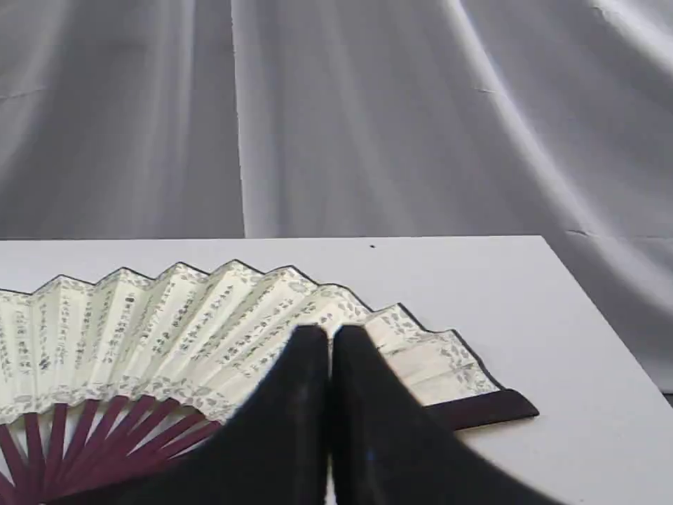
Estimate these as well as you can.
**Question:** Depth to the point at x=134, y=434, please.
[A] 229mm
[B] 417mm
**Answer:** B

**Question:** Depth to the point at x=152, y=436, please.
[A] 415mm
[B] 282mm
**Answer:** A

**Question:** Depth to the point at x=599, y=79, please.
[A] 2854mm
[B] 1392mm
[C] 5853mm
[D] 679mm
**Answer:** B

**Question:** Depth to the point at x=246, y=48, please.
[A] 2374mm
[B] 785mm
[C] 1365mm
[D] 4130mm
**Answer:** C

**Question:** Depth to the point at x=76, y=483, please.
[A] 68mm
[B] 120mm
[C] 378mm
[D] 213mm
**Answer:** C

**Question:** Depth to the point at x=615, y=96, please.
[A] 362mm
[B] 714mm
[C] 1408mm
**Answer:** C

